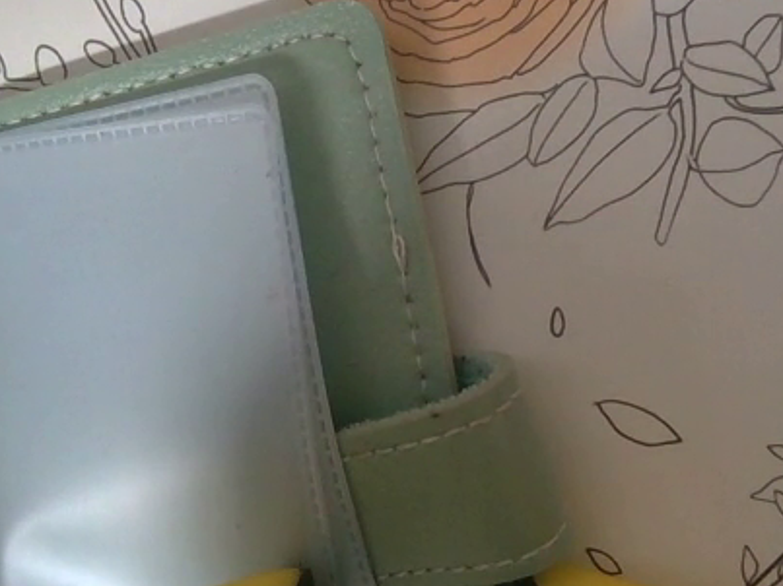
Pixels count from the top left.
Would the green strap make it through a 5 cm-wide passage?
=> Yes
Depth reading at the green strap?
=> 8.5 cm
